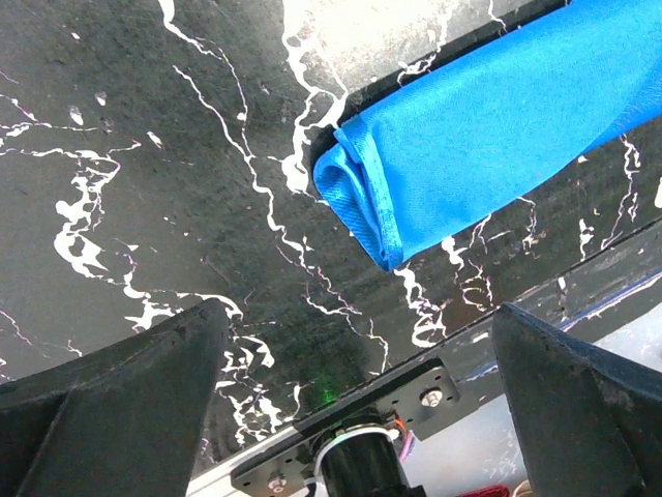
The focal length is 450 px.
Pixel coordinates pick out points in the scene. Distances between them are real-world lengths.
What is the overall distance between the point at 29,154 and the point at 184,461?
140mm

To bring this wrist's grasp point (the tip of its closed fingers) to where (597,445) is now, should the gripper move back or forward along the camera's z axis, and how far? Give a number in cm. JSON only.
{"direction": "back", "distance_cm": 7.0}

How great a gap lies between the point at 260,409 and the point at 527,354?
25.1 centimetres

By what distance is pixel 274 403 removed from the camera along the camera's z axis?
0.326 m

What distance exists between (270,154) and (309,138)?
0.020 m

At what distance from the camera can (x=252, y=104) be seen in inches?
7.69

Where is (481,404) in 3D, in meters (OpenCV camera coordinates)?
(0.145, 0.150, 0.418)

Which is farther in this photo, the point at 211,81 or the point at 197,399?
the point at 211,81

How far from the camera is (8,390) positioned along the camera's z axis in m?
0.077

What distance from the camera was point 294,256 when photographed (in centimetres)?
25.1

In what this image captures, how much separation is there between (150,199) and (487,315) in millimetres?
249

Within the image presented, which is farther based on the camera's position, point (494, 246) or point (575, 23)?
point (494, 246)

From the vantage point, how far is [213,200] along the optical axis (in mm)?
218

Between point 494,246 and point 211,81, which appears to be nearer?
point 211,81

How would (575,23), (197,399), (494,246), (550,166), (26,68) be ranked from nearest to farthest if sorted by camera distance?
(197,399), (26,68), (575,23), (550,166), (494,246)

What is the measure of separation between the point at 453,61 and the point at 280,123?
0.270ft

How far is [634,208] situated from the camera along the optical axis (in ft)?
1.012

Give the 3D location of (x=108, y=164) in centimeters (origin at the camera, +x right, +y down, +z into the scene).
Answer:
(-9.3, -3.5, 19.5)

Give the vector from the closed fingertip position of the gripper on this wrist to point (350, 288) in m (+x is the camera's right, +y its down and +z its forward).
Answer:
(0.003, 0.005, 0.128)

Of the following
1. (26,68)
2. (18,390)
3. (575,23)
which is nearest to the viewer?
(18,390)

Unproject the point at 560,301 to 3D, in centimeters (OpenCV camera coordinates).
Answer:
(18.9, 4.4, 35.3)

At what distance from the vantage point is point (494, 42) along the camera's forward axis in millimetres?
195

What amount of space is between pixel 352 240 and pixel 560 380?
0.552 ft

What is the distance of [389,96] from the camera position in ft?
0.647

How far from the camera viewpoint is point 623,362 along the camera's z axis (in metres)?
0.088

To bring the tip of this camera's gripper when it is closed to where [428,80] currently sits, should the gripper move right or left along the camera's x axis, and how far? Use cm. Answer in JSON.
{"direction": "right", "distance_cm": 3.4}

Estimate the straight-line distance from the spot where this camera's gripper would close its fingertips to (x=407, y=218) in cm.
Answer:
9.0
